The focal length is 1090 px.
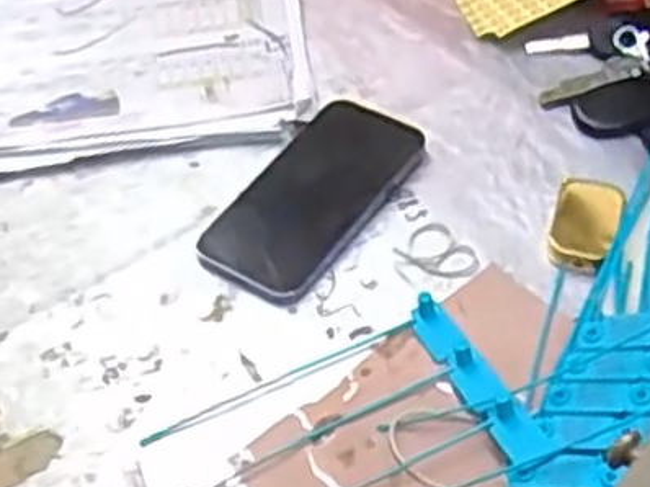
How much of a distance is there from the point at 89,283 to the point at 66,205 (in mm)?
68

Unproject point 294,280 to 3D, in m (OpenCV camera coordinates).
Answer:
(-0.017, 0.020, 0.592)

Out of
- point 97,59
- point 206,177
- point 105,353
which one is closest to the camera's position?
point 105,353

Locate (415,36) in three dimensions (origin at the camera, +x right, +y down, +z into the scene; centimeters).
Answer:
(6.2, -14.1, 73.8)

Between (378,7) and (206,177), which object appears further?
(378,7)

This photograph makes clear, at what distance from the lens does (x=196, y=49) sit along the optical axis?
724 mm

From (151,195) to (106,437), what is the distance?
0.162 m

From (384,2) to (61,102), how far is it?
0.236m

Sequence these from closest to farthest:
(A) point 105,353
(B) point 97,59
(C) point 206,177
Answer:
(A) point 105,353
(C) point 206,177
(B) point 97,59

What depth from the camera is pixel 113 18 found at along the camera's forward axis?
2.471 ft

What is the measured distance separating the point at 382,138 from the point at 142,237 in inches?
6.09

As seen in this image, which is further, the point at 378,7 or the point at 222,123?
the point at 378,7

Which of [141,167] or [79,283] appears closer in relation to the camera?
[79,283]

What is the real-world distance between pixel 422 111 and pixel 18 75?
271mm

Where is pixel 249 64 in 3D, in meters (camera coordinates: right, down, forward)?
(-0.050, -0.118, 0.712)

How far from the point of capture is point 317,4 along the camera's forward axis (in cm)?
76.0

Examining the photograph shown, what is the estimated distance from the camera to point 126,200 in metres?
0.642

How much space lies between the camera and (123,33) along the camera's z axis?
0.741 m

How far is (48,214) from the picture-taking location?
63.9 centimetres

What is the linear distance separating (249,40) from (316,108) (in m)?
0.086

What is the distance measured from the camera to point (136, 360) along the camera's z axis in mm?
564

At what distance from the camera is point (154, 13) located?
2.477ft

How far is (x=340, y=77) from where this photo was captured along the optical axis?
70.7 centimetres
